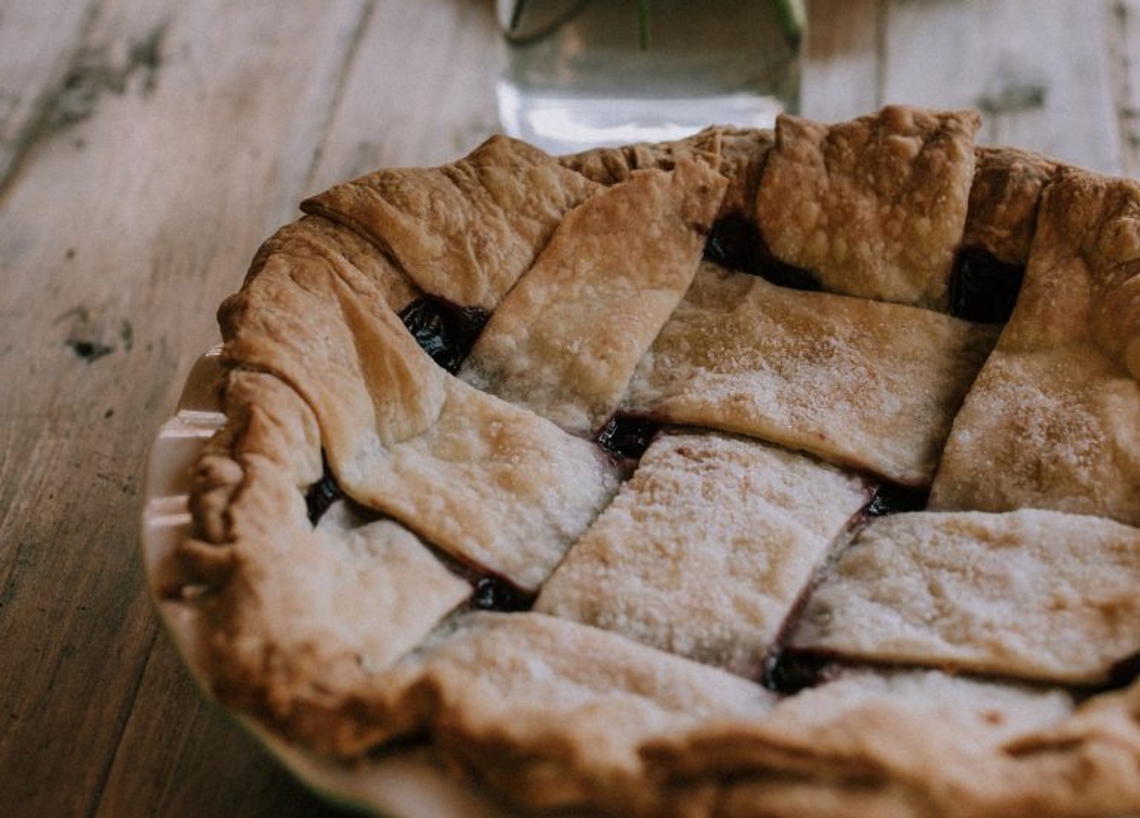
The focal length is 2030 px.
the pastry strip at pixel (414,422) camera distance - 0.42 m
